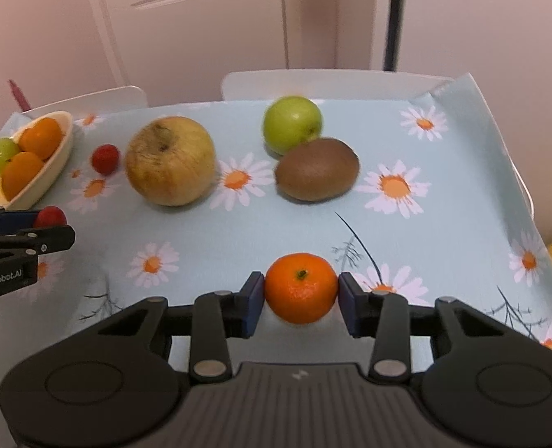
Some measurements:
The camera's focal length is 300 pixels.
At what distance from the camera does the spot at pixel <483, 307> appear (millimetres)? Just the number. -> 171
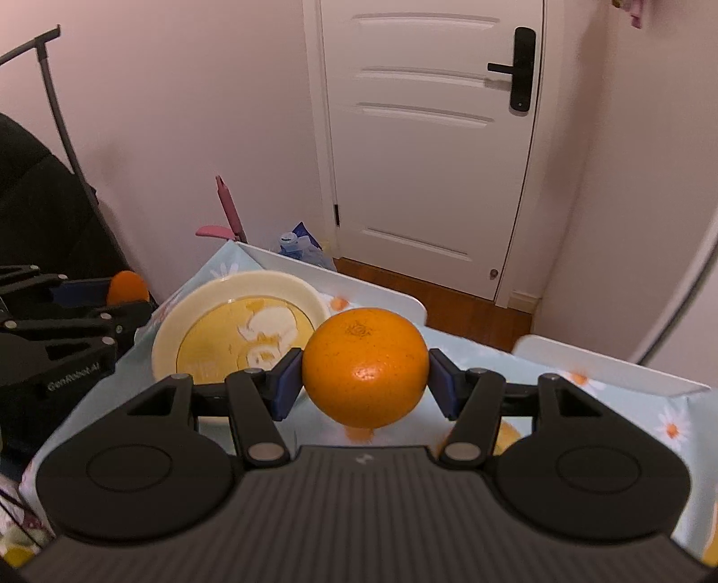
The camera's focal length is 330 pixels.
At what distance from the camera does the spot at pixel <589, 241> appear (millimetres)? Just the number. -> 710
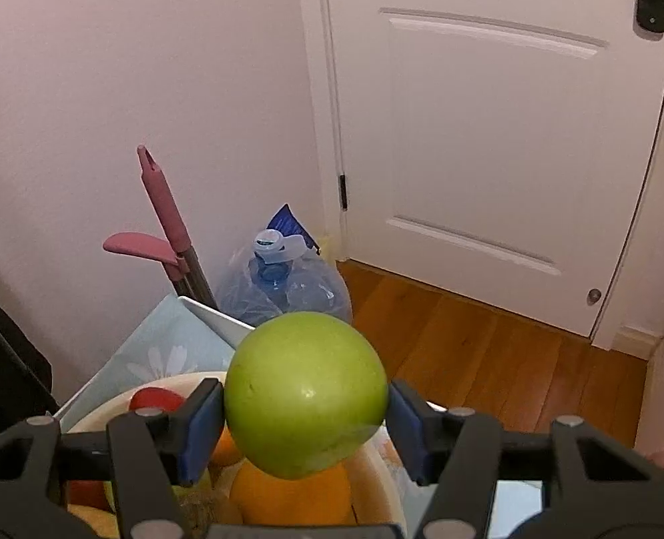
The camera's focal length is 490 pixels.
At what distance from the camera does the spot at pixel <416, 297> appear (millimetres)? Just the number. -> 1438
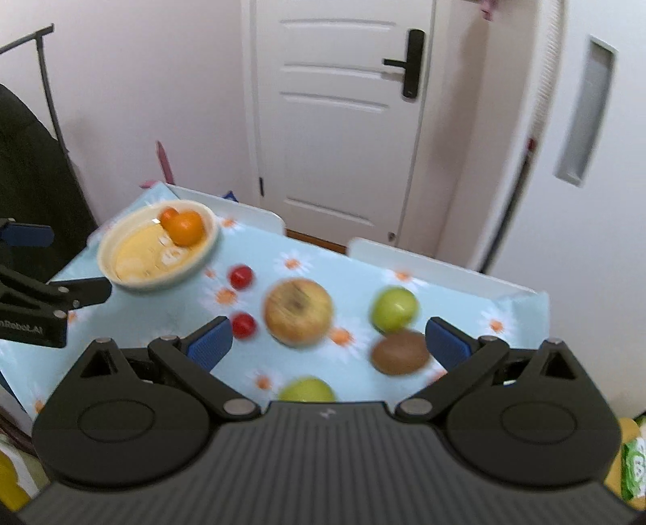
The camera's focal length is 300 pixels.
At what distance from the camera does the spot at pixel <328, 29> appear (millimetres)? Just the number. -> 980
